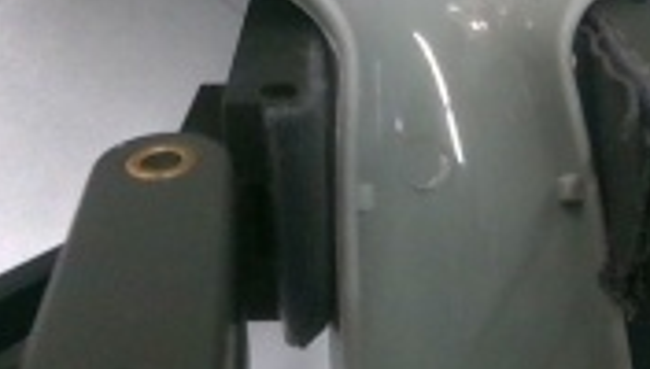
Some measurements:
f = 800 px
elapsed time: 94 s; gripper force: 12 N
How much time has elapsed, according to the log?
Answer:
94 s
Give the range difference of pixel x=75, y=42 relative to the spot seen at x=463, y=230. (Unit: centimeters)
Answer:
4.3 cm
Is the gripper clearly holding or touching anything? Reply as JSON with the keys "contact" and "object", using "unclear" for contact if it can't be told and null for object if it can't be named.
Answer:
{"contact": "unclear", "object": null}
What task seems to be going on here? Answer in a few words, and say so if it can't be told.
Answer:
Can't tell from this view
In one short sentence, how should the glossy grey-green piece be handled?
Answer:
Grip it gently and evenly so its shiny surface doesn't get scratched.
